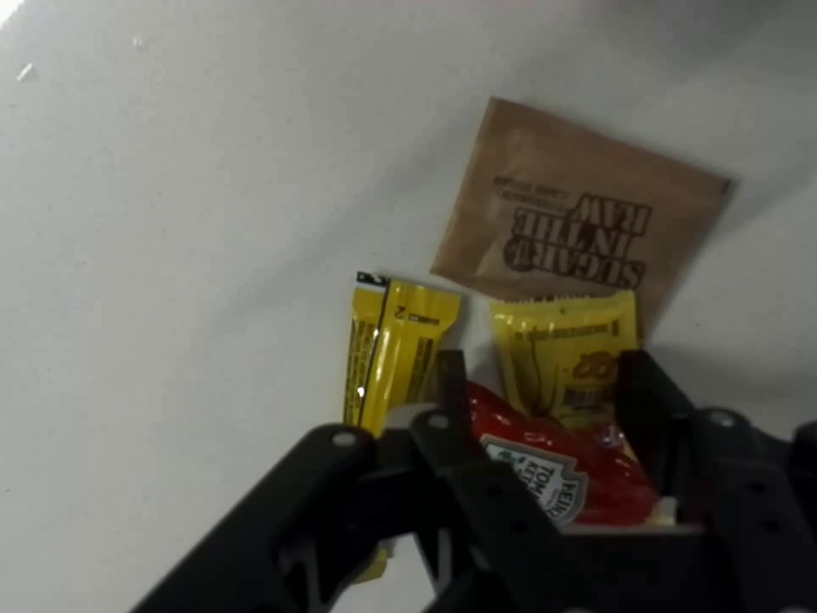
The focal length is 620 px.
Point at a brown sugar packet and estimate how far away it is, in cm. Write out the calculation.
Position in the image: (580, 205)
Edges: (461, 183), (688, 265)
Span in the image = sqrt((688 - 461)^2 + (265 - 183)^2) = 241 px
Physical span: about 6.4 cm
Distance from the camera = focal length * physical span / span in the image = 620 * 6.4 / 241 = 16.5 cm
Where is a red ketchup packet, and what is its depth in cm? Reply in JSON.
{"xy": [607, 490], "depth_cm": 18.0}
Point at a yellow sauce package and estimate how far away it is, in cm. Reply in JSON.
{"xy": [565, 341], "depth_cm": 17.2}
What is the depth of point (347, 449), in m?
0.11
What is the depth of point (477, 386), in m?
0.18
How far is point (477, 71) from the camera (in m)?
0.16
